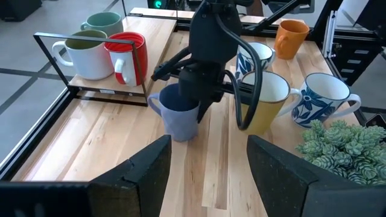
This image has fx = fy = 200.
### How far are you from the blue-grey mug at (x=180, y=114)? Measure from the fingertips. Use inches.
9.7 inches.

